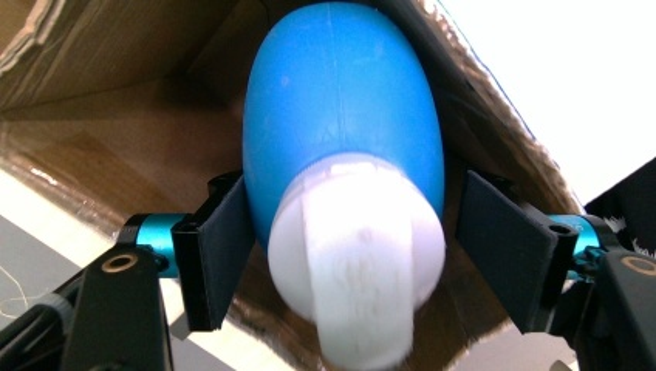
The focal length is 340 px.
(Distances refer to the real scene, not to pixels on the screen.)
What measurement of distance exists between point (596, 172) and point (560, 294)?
0.870 feet

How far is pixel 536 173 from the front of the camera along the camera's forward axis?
83 millimetres

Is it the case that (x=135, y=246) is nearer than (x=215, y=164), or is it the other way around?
(x=135, y=246)

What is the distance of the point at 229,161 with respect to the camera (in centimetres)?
16.3

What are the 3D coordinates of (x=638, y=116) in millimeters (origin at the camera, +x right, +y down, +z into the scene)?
(236, -53, 254)

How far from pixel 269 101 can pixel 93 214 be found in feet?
0.177

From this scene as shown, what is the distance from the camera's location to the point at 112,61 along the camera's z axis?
0.112m

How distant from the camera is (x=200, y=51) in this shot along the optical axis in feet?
0.691

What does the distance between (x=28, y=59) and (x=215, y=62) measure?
0.155 metres

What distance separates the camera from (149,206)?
3.89 inches

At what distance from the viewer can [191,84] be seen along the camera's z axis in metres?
0.208

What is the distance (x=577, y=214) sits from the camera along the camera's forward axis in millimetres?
81

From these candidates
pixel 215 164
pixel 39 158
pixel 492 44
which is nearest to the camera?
pixel 39 158

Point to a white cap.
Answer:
(358, 248)

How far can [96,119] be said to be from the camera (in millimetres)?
110

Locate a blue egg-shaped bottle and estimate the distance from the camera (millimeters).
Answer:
[341, 116], 69 millimeters

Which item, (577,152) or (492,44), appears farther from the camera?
(577,152)

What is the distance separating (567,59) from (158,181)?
0.894 ft

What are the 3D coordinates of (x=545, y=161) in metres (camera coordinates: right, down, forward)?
(0.057, -0.006, 0.088)
